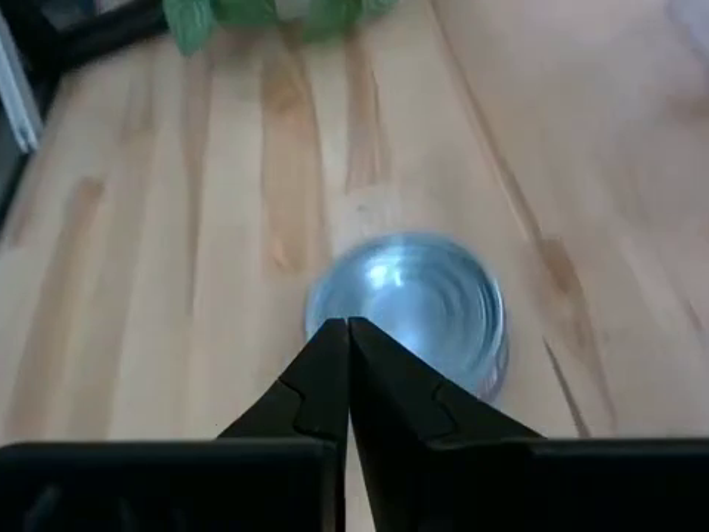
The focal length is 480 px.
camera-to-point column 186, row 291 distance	28.2 cm
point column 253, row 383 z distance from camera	23.8 cm
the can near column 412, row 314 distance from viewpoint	22.0 cm
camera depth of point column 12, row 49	43.1 cm
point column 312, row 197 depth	29.7 cm
